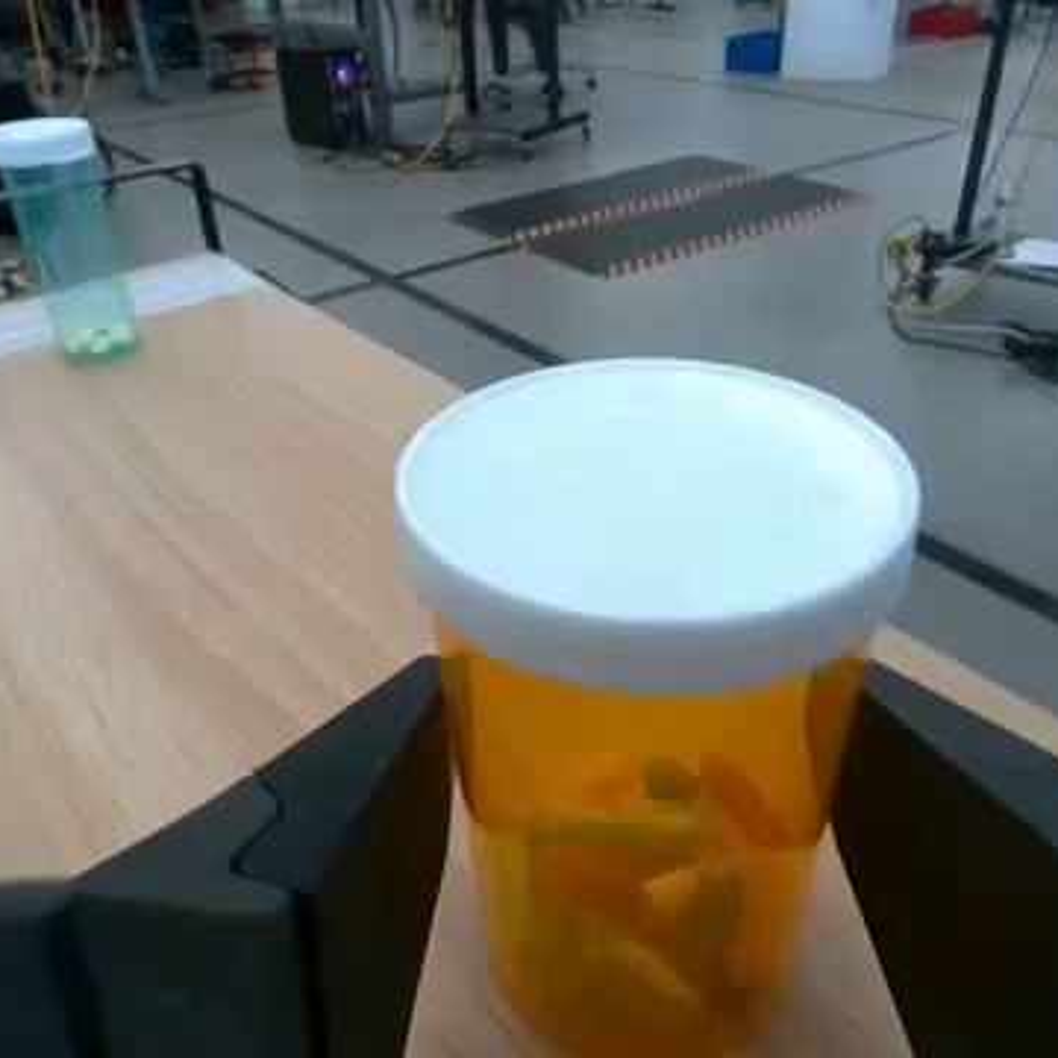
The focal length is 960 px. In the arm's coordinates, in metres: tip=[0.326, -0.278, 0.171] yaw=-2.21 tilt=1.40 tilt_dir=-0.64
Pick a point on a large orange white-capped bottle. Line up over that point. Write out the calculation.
Large orange white-capped bottle: pixel (656, 733)
Where the gripper would land: (644, 706)
Error right in the picture ≈ -0.001 m
Error up in the picture ≈ -0.022 m
Picture right, in the arm's axes = (cos(yaw), sin(yaw)) = (cos(-2.21), sin(-2.21)) = (-0.597, -0.803)
Picture up, in the arm's axes = (-sin(yaw), cos(yaw)) = (0.803, -0.597)
Move = error right × picture right + error up × picture up = -0.001 × (-0.597, -0.803) + (-0.022) × (0.803, -0.597) = (-0.017, 0.014) m
Goal = tip + move = (0.326, -0.278) + (-0.017, 0.014) = (0.309, -0.264) m
Distance to move = √((-0.017)² + 0.014²) = 0.022 m
Lined up to begin with (within 0.02 m)? 0.022 ≥ 0.02, so no
